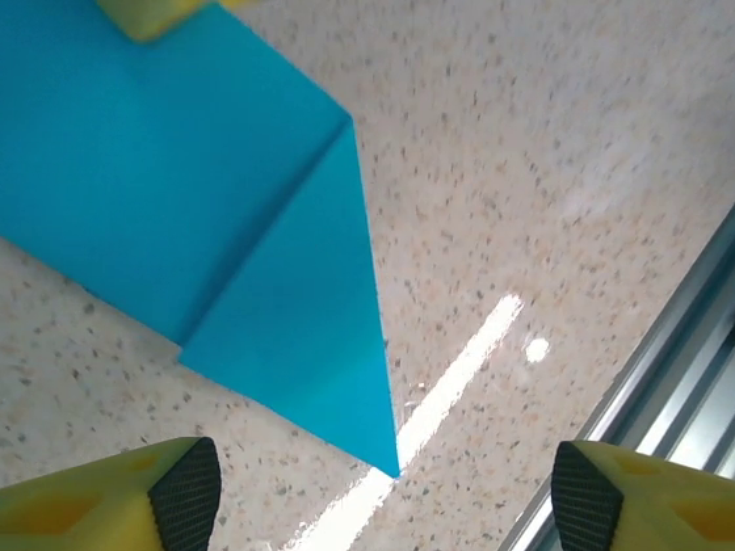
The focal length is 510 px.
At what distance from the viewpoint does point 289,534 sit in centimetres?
19.5

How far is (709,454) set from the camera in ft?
0.827

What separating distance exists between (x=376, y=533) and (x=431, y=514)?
0.080 ft

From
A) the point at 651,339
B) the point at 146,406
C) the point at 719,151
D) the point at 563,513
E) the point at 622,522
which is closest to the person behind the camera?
the point at 622,522

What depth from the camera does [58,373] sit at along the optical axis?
7.01 inches

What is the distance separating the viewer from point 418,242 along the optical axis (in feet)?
0.714

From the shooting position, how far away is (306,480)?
0.651 ft

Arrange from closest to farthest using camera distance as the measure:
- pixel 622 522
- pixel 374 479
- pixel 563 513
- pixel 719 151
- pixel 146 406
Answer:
pixel 622 522, pixel 563 513, pixel 146 406, pixel 374 479, pixel 719 151

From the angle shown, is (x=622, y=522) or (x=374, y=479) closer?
(x=622, y=522)

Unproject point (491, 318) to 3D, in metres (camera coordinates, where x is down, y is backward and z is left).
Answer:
(0.019, -0.225, -0.055)

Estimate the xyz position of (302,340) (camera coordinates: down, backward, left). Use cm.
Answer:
(2.4, -19.2, 2.4)

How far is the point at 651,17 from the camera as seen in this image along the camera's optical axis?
0.262 m

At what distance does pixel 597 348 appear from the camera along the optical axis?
0.784 feet

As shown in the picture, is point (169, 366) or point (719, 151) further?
point (719, 151)

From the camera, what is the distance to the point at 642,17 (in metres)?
0.260

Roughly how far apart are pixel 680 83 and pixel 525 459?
0.210 meters

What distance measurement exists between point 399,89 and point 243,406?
0.145 metres

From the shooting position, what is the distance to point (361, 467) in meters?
0.205

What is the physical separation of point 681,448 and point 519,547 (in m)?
0.099

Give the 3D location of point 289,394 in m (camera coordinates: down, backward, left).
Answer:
(0.045, -0.193, 0.029)

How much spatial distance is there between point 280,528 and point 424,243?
12.7 centimetres

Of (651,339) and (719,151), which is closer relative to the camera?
(651,339)

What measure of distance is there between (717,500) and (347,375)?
141 mm
